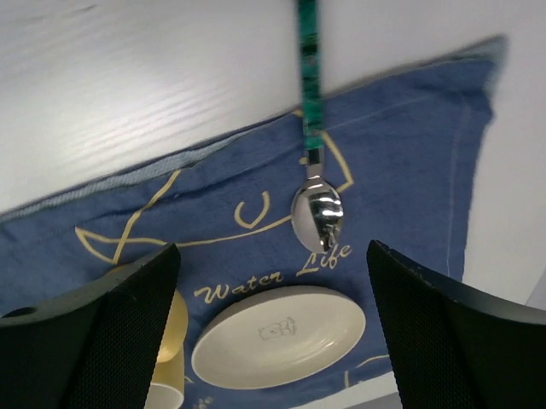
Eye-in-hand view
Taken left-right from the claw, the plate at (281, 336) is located 0.008m right.
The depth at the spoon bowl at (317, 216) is 0.260m.
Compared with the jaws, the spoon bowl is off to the right.
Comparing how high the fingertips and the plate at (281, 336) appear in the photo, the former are higher.
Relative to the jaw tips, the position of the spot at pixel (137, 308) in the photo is lower.
